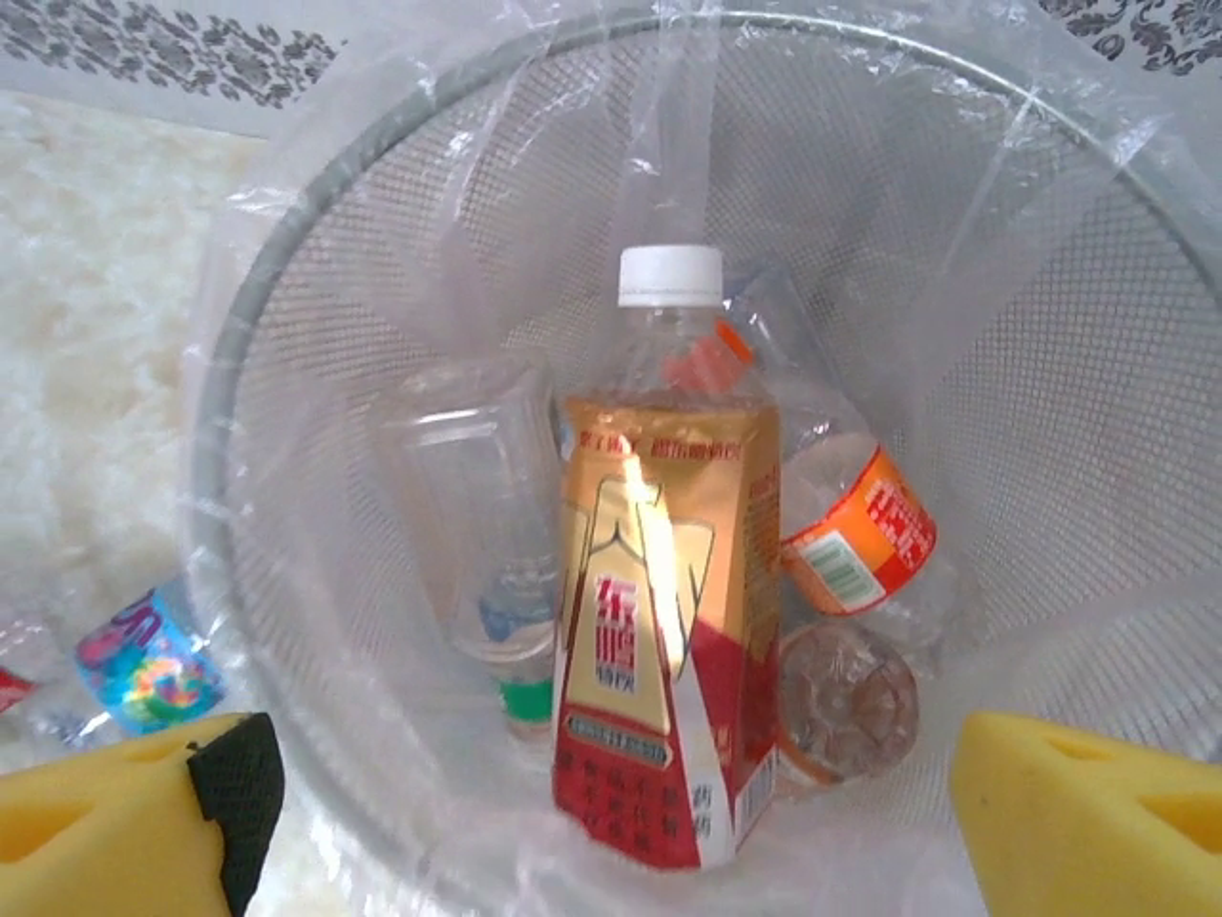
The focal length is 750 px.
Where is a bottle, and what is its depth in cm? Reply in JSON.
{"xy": [663, 768], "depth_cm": 21.6}
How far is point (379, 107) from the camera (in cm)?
20.6
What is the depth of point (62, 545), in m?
0.466
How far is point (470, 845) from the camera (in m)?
0.147
